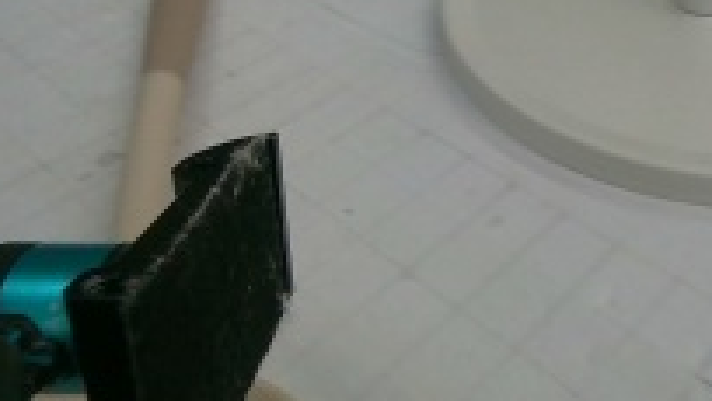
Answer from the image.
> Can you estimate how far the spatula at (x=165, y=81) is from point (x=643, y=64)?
16.5 cm
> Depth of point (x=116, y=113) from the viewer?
28.0 cm
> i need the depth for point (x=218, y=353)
8.4 cm
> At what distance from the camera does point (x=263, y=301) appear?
9.7 cm
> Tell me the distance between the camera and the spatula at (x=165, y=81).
26.5 cm
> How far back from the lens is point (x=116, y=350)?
6.8 cm
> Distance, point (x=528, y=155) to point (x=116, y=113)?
14.4 cm
